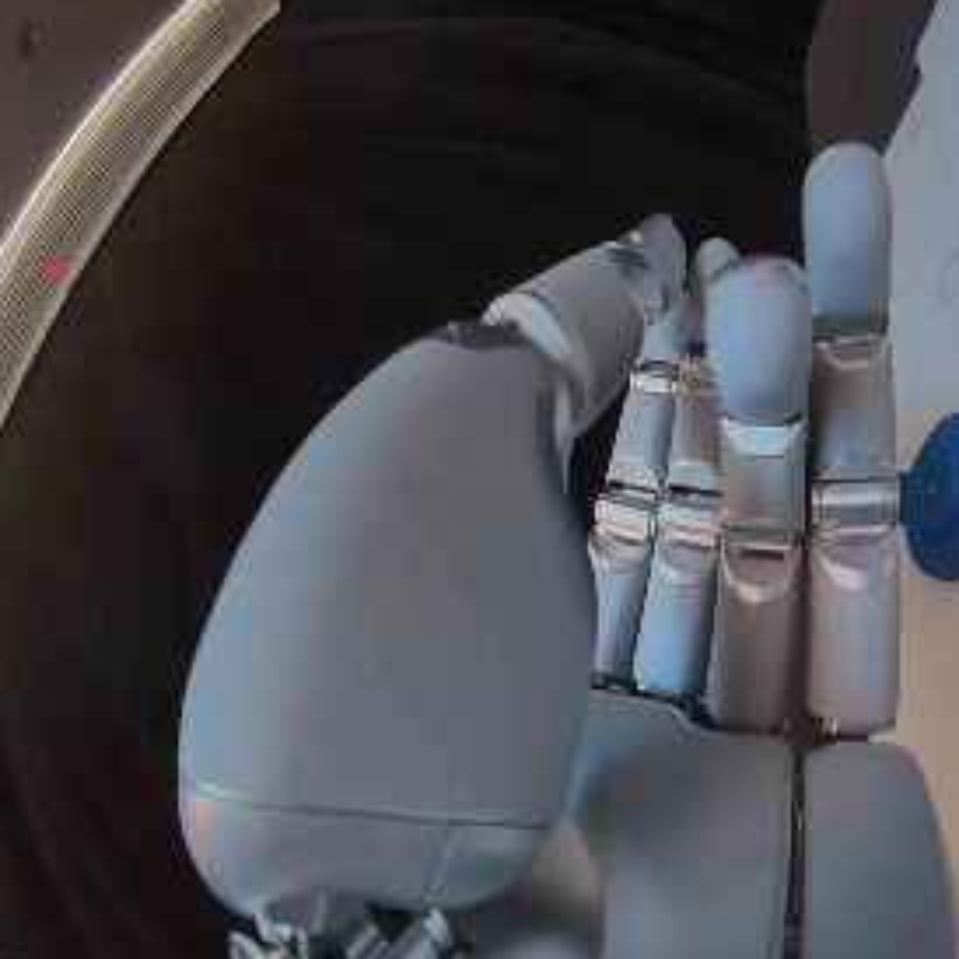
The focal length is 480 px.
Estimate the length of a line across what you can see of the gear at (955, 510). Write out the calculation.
Physical size ~ 5.7 cm
Opposite edges: (955, 414), (955, 579)
Size in pixels = 579 - 414 = 165 px
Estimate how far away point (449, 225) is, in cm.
85.5
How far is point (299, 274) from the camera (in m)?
0.886
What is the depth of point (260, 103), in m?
1.179
